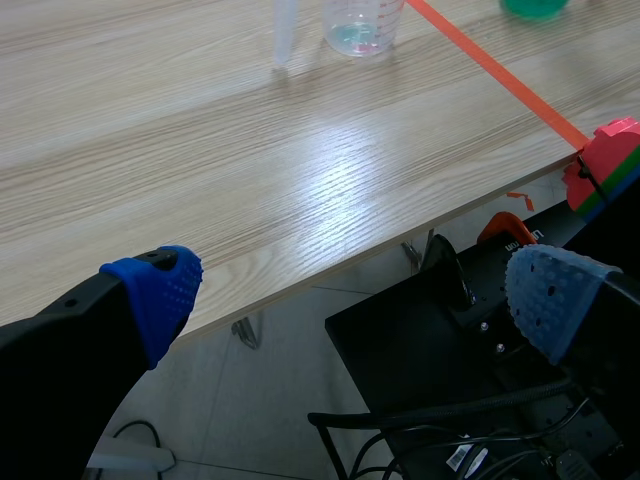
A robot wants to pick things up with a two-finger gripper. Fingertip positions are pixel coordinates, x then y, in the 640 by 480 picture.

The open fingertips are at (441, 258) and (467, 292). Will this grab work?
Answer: No

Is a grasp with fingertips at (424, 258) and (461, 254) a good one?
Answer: Yes

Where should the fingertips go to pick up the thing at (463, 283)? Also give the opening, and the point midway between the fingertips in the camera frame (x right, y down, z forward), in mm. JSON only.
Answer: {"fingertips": [[440, 273], [463, 261]], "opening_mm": 35, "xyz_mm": [166, 25, 508]}

